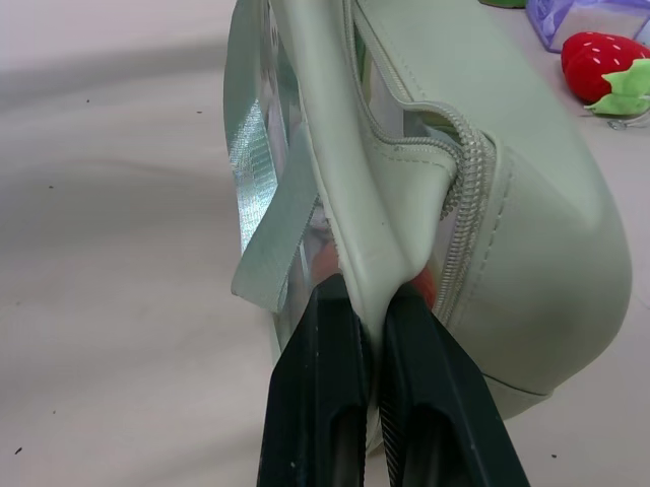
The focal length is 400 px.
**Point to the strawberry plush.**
[599, 63]

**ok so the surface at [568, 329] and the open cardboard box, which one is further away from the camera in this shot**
not in this picture

